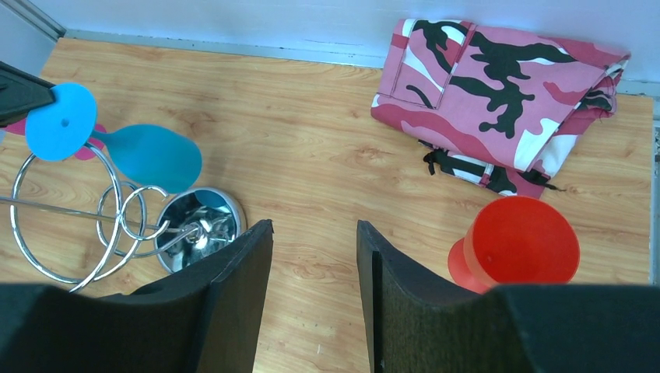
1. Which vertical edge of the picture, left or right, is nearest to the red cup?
right
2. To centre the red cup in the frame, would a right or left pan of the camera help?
right
